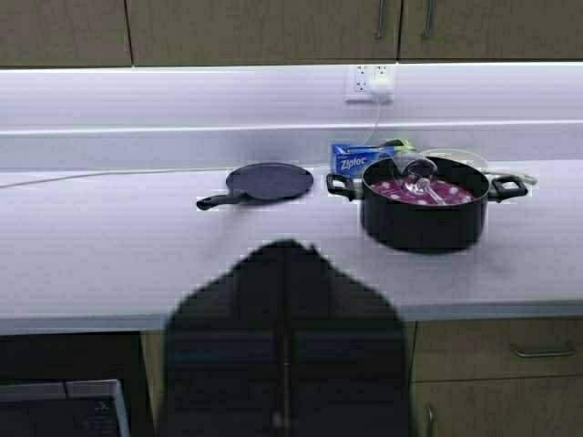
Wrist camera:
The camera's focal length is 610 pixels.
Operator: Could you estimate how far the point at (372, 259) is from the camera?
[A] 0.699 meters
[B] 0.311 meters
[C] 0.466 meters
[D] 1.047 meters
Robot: D
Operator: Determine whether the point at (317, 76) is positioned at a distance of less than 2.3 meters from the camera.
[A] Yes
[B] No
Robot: A
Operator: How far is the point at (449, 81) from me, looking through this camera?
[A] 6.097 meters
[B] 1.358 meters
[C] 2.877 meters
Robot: B
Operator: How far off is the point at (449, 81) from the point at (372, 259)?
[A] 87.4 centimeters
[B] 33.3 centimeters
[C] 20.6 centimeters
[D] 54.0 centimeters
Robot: D
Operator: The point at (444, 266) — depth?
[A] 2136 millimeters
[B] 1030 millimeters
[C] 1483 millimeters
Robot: B
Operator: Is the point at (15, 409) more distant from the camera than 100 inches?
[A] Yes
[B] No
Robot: B
